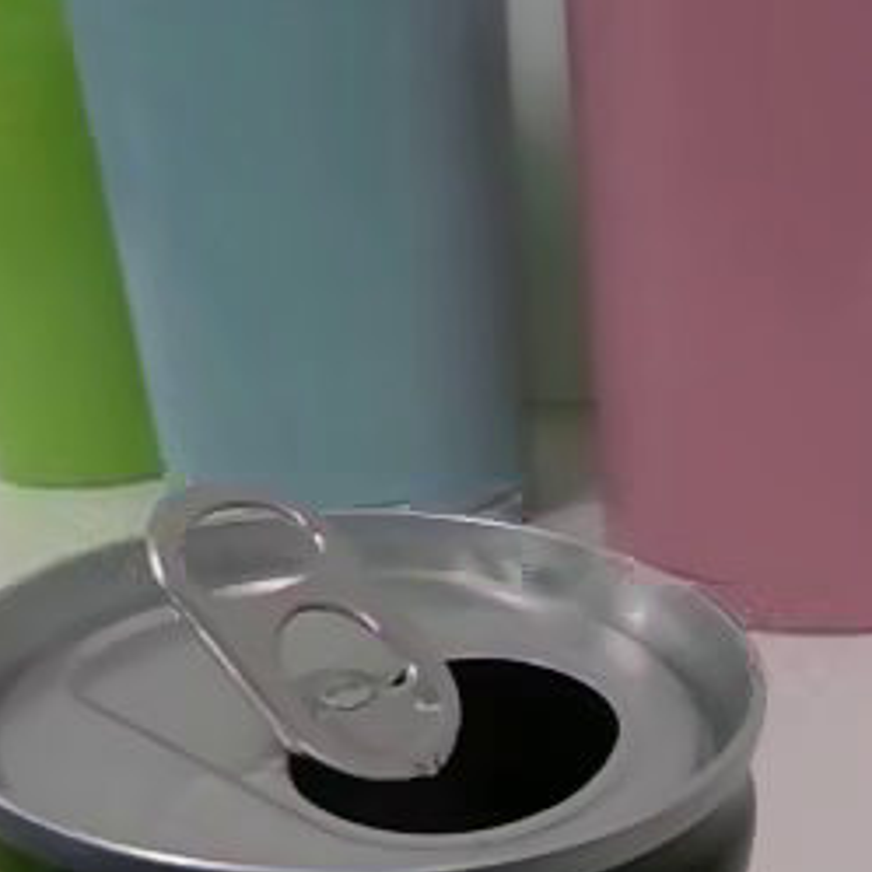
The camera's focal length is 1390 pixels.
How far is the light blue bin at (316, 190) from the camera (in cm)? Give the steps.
Actual span ~ 14.0 cm
Edges: (113, 222), (512, 205)
Span in the image = sqrt((512 - 113)**2 + (222 - 205)**2) = 399 px
Distance from the camera = focal length * actual span / span in the image = 1390 * 14.0 / 399 = 48.8 cm
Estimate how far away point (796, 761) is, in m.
0.379
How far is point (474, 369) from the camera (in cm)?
49.2
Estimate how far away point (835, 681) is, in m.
0.415
